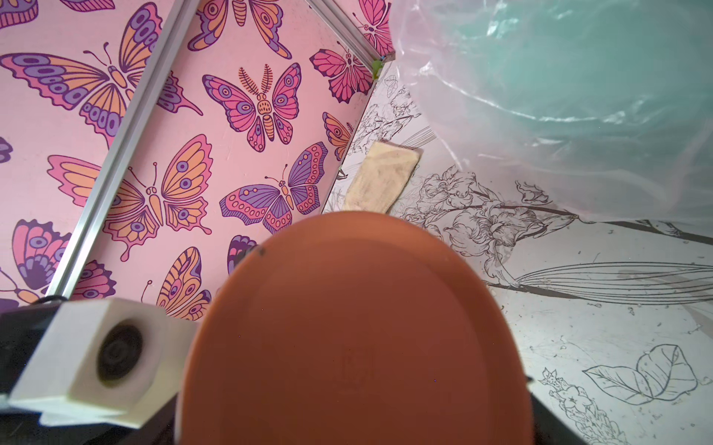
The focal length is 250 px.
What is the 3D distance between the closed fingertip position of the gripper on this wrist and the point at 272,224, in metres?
0.584

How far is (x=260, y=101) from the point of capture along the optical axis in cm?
55.8

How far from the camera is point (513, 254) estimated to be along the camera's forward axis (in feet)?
0.979

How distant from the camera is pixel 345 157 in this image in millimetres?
641

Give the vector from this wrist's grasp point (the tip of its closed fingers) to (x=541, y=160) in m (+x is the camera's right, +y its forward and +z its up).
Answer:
(0.080, 0.010, 0.073)

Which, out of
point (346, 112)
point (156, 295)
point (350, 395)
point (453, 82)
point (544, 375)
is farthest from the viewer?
point (346, 112)

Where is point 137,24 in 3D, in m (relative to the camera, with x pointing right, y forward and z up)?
(-0.359, 0.423, 0.306)

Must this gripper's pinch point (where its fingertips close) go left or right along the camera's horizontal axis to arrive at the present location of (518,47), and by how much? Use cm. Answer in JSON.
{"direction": "right", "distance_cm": 6.1}

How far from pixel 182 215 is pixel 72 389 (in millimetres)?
529

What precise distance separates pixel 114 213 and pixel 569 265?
695 mm

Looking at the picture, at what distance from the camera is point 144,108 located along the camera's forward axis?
16.95 inches

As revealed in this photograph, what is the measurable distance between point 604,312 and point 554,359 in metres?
0.061

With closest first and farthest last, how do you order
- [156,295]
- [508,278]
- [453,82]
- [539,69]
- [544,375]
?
1. [539,69]
2. [453,82]
3. [544,375]
4. [508,278]
5. [156,295]

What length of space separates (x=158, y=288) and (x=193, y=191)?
20.6 centimetres

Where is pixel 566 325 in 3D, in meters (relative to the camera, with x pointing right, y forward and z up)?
(0.213, 0.246, -0.098)

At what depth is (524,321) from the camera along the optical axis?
0.886 ft

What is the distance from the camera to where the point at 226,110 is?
526 millimetres

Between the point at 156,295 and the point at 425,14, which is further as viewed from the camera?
the point at 156,295

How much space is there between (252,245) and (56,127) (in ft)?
1.235

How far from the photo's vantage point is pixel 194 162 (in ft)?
1.688

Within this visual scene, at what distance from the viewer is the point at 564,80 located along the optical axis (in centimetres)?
9.2

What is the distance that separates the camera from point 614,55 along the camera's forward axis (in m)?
0.079

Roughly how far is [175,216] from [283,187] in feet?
0.778

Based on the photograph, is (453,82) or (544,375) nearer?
(453,82)

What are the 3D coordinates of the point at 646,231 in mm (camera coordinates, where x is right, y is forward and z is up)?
(270, 228, -11)

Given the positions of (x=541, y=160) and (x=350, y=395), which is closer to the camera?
(x=350, y=395)

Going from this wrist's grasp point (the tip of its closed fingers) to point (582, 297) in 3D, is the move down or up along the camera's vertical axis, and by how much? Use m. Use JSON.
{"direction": "down", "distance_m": 0.022}
